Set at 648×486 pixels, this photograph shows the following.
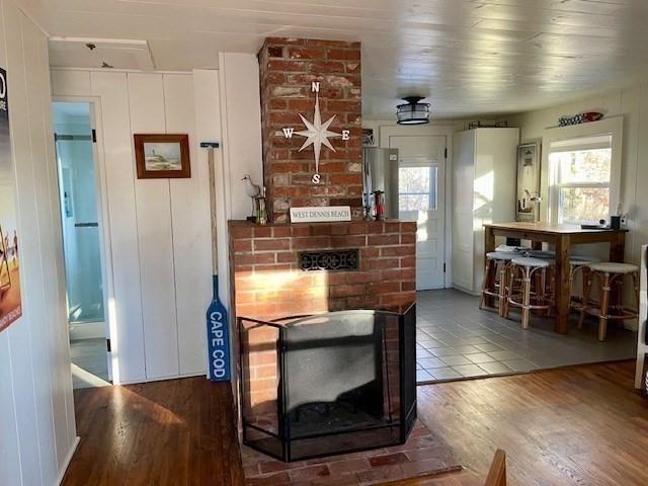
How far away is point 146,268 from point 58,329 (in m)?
1.02

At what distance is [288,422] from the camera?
91.1 inches

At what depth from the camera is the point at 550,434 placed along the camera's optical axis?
101 inches

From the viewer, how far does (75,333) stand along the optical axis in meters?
4.41

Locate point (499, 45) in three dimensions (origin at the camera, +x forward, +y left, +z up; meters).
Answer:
(2.71, -0.97, 1.10)

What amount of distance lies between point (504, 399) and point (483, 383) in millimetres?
249

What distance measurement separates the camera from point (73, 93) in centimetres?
308

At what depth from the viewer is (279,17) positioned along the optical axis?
2.19 meters

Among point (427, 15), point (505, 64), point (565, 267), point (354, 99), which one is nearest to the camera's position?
point (427, 15)

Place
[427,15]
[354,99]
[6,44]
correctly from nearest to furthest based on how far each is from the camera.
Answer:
[6,44] → [427,15] → [354,99]

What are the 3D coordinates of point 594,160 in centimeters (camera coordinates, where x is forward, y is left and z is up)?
(462, -256, 78)

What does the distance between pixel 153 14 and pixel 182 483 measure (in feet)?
6.78

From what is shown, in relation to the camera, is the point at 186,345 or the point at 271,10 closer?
the point at 271,10

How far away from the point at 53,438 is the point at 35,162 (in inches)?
47.4

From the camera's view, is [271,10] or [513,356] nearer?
[271,10]

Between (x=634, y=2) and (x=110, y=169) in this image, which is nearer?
(x=634, y=2)

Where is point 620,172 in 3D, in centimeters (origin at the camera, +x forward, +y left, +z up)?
(429, -260, 62)

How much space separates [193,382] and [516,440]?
81.1 inches

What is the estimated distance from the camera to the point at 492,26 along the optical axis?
2.39 metres

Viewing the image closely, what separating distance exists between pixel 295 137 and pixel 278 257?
0.64 meters

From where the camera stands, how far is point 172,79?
126 inches

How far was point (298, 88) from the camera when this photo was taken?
8.37ft

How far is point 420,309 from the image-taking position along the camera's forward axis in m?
5.15
